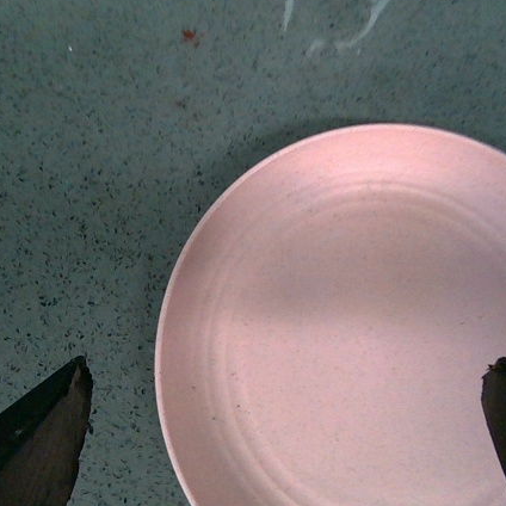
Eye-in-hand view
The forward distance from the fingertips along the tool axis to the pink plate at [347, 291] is 12.5 centimeters.
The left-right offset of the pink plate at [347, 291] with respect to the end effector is 4.4 centimeters right.
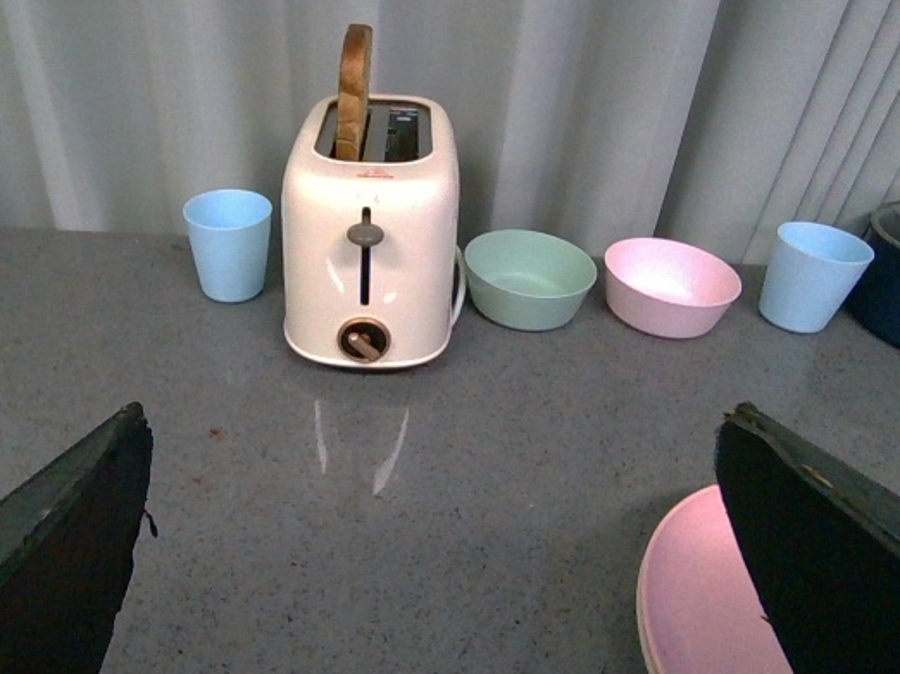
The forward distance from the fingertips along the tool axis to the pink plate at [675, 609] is 15.5 centimeters.
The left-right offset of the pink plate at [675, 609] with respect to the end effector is 15.7 centimeters right.
